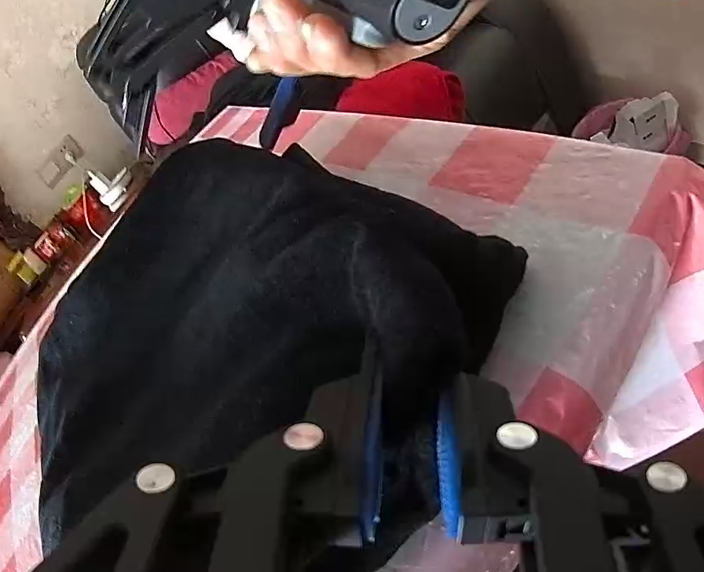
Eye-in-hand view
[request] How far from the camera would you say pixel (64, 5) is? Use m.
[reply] approx. 1.171 m
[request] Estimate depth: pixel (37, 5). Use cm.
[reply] approx. 112.3 cm
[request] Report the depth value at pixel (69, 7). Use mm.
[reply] approx. 1182 mm
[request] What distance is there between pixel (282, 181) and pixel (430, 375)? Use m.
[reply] approx. 0.114 m
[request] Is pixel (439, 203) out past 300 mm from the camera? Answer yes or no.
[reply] no
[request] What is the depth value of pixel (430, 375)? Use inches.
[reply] approx. 4.5 in
